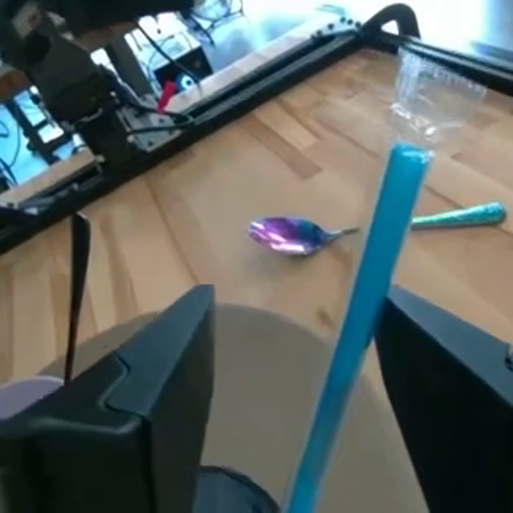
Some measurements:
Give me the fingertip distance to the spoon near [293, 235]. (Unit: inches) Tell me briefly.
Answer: Distance from the fingertips to the spoon near [293, 235]: 13 inches.
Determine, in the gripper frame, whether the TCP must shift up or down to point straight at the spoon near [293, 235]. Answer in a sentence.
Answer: You'd move down.
